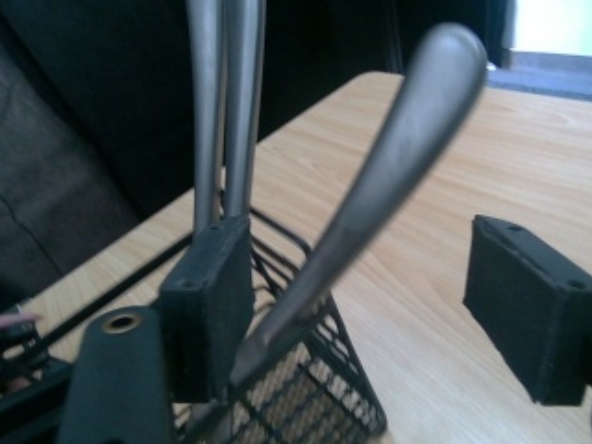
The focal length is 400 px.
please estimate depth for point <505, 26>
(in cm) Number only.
162.6
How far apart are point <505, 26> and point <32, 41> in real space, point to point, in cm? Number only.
168.0
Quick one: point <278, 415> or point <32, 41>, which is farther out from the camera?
point <32, 41>
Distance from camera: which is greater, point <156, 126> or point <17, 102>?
point <156, 126>
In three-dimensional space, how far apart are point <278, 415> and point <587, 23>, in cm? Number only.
178.7
